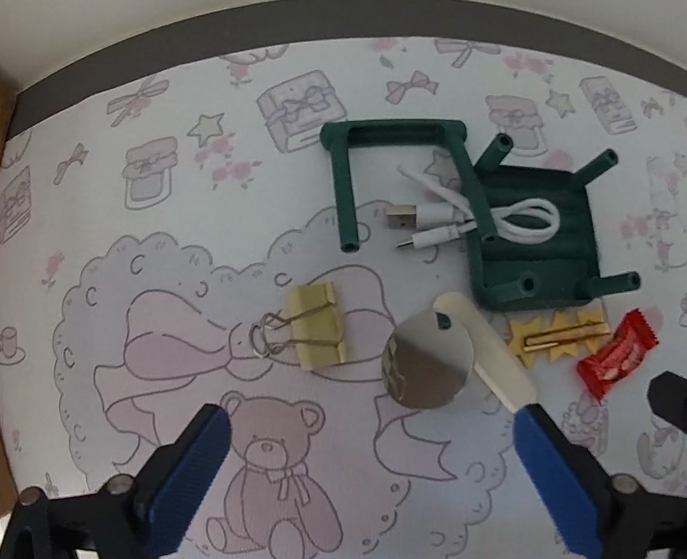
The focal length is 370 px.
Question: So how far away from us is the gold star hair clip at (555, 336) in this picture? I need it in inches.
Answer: 5.4 inches

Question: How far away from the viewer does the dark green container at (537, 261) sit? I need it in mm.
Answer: 146 millimetres

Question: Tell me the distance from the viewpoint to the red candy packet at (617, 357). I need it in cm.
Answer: 12.8 centimetres

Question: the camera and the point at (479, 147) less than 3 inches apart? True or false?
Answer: false

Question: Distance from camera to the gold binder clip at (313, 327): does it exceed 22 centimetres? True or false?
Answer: false

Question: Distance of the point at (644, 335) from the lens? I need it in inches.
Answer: 4.9 inches

